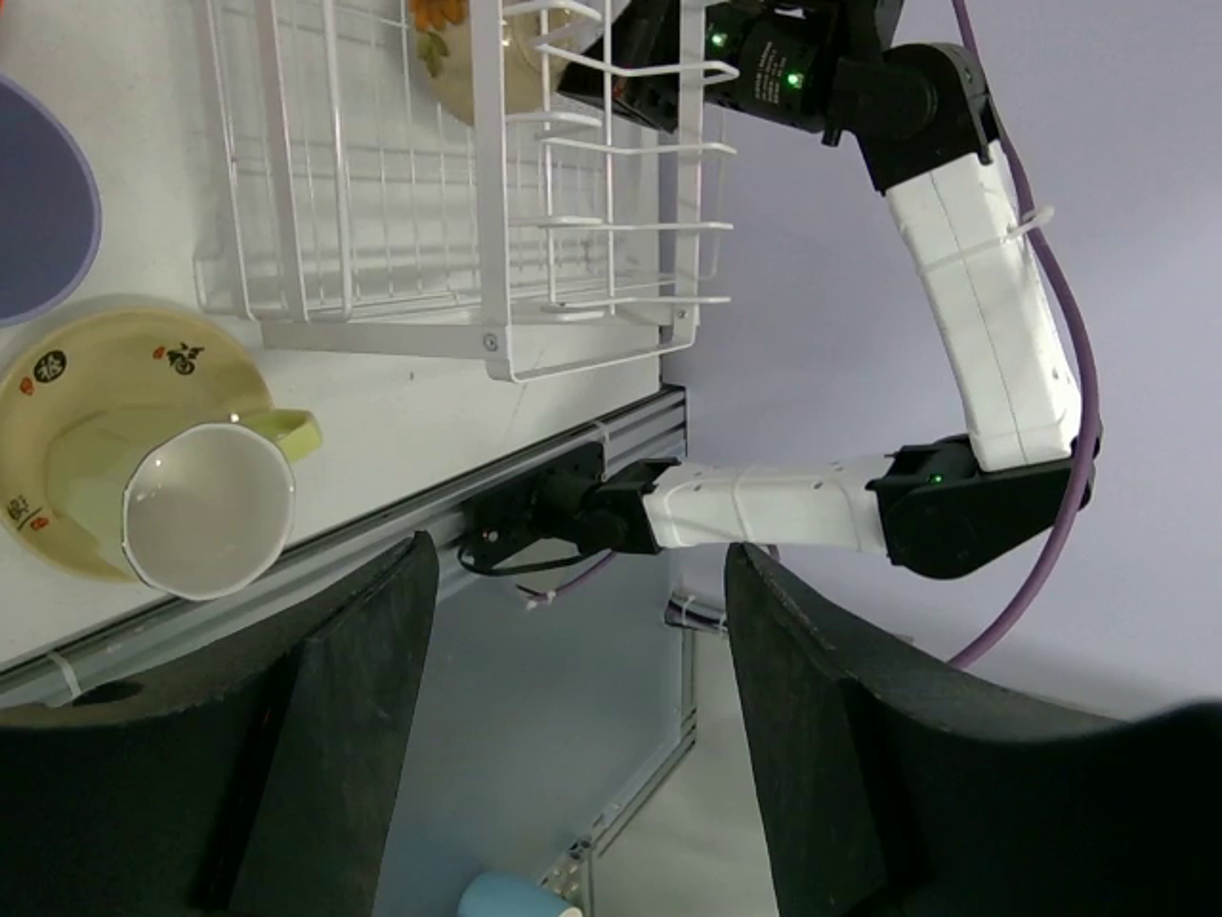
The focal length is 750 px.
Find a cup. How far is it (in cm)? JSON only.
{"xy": [184, 505], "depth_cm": 38.0}
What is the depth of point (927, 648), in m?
0.878
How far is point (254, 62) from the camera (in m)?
0.438
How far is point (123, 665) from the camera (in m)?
0.432
